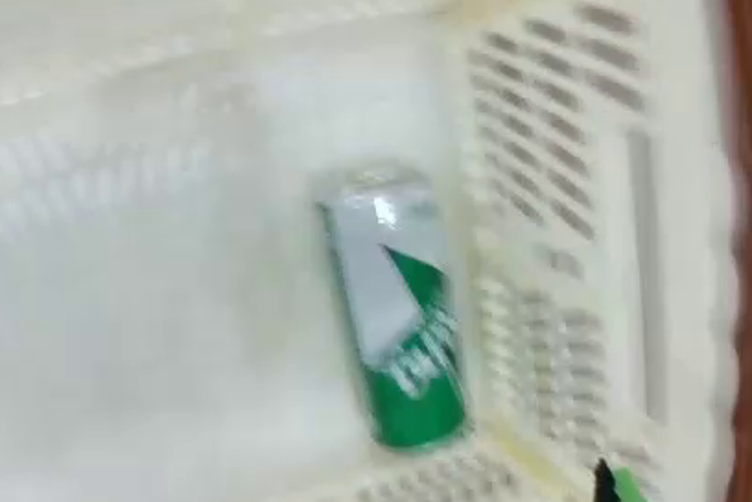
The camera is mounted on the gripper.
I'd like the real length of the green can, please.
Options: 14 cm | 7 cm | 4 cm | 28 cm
14 cm
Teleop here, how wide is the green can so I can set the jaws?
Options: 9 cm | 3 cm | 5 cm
5 cm
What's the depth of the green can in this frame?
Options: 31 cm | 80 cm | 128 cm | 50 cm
31 cm
